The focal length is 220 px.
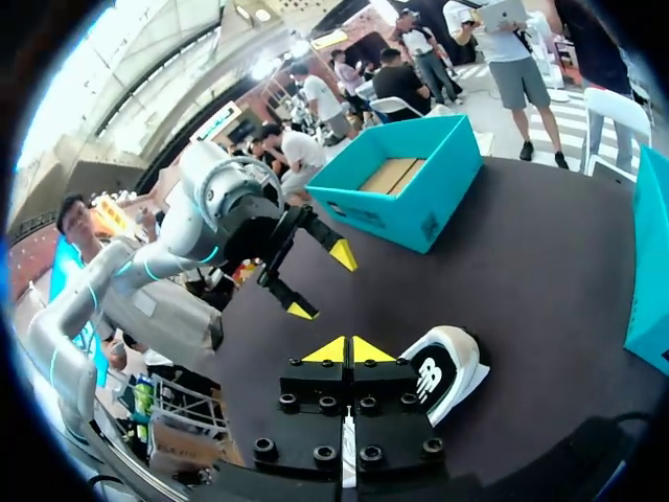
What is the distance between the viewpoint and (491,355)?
0.232 metres

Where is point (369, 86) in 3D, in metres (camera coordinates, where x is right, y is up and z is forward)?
(0.252, 2.173, 2.176)

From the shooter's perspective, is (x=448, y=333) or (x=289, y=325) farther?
(x=289, y=325)

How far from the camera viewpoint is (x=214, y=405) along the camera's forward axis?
149.5 centimetres

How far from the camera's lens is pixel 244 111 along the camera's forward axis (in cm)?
489.6

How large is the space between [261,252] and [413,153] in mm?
531

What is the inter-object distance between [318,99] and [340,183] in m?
2.376

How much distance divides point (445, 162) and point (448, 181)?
0.038m

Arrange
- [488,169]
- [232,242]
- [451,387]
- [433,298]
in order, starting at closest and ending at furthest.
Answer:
1. [451,387]
2. [232,242]
3. [433,298]
4. [488,169]

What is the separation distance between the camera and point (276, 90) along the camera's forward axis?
487.6 centimetres

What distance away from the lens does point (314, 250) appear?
637 mm

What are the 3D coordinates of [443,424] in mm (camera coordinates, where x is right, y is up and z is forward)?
(125, -223, 211)

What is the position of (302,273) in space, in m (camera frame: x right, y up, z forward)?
(-0.131, -0.045, 0.602)

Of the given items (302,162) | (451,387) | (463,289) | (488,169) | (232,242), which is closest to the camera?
(451,387)

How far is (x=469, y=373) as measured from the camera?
0.588 ft

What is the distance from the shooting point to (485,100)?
210.0cm

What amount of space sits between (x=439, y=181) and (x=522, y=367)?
32.9 cm

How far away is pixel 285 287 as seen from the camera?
301 mm

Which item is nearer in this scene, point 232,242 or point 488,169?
point 232,242

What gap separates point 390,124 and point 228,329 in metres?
0.855

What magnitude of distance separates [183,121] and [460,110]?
6.934 meters

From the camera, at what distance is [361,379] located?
0.071m

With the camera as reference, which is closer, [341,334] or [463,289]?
[463,289]
